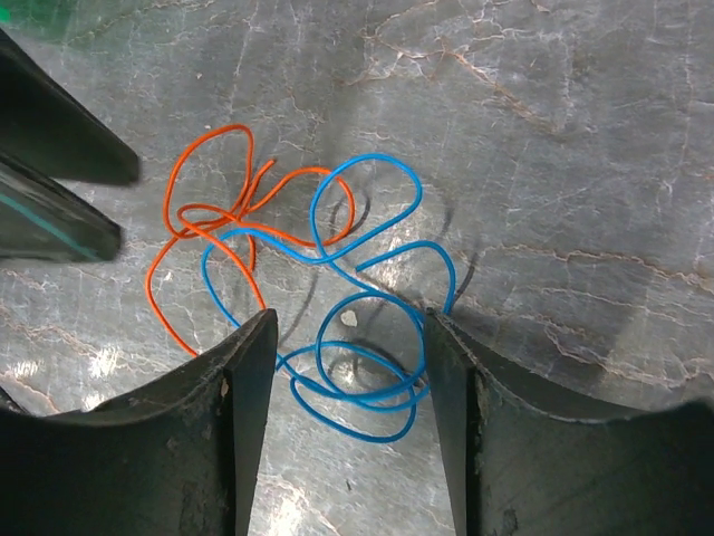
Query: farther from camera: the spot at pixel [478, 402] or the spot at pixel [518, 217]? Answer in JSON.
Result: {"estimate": "spot at pixel [518, 217]"}
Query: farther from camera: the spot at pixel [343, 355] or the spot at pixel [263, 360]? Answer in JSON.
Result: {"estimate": "spot at pixel [343, 355]"}
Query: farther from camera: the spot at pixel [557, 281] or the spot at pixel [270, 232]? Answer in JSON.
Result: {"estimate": "spot at pixel [270, 232]"}
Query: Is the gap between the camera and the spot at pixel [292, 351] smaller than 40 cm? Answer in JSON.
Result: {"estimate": true}
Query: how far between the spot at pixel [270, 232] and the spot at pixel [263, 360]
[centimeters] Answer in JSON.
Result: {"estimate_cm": 7.2}
